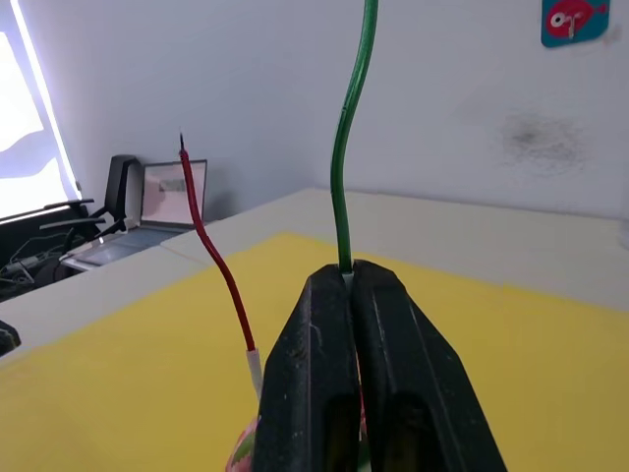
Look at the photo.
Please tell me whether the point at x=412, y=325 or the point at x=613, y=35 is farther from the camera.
The point at x=613, y=35
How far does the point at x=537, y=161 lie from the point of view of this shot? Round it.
0.58 meters
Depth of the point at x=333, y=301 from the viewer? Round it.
0.07 meters
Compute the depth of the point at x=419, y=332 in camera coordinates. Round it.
0.07 meters
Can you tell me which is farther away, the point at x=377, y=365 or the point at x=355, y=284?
The point at x=355, y=284
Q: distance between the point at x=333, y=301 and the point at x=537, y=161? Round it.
0.62 meters
